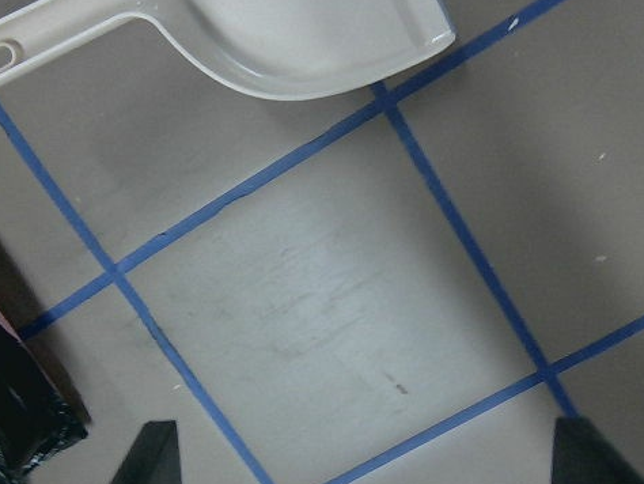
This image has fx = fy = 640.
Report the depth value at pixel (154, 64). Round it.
It's about 45 centimetres away.
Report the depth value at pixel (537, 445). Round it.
It's about 49 centimetres away.
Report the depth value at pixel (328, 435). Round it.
It's about 50 centimetres away.
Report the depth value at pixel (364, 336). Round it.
It's about 48 centimetres away.
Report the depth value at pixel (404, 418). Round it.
It's about 49 centimetres away.
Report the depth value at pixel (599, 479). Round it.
It's about 12 centimetres away.
